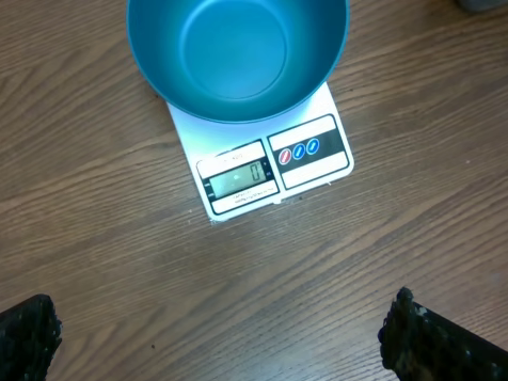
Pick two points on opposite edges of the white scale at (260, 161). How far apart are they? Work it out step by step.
Physical size ≈ 15.2 cm
Edge pixels: (190, 165), (339, 116)
Size in the image = sqrt((339 - 190)^2 + (165 - 116)^2) = 157 px
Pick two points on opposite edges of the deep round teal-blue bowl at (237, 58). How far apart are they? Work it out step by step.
Physical size ≈ 15.2 cm
Edge pixels: (137, 61), (337, 61)
Size in the image = 337 - 137 = 200 px
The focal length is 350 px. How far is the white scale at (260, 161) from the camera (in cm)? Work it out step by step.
Depth = focal length * physical size / size in the image = 350 * 15.2 / 157 = 33.9 cm
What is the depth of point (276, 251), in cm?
35.2
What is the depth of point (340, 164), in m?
0.339
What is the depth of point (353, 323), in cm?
34.7
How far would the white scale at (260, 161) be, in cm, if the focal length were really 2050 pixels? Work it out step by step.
Depth = focal length * physical size / size in the image = 2050 * 15.2 / 157 = 198.5 cm
